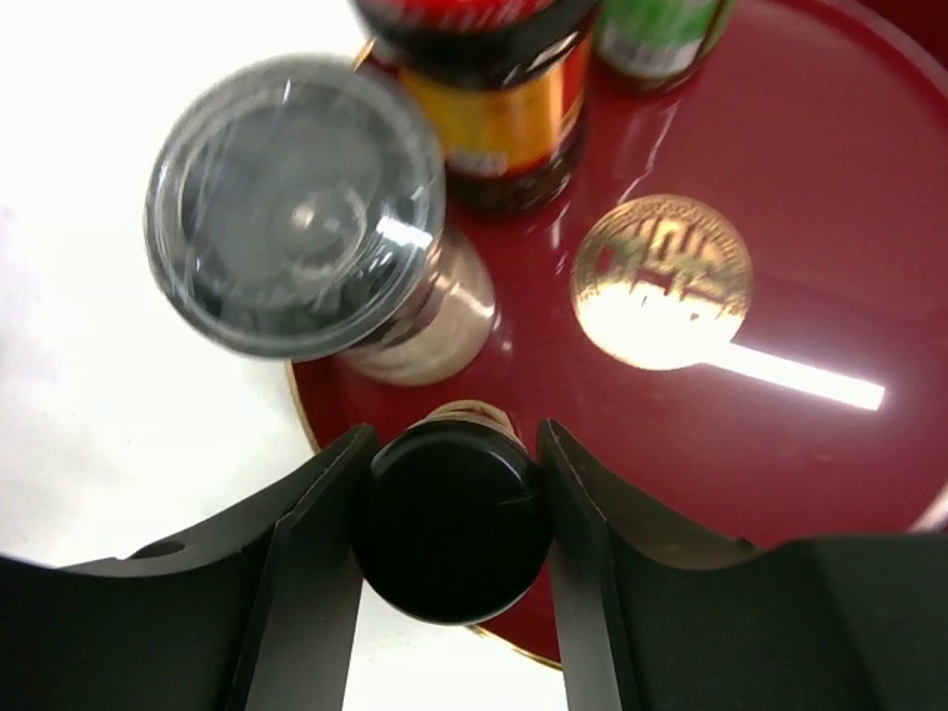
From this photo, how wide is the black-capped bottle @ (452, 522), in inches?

1.6 in

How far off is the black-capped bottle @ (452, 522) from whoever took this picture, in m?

0.117 m

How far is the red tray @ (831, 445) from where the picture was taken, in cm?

22.3 cm

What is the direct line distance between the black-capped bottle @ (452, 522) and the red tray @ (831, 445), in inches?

7.0 in

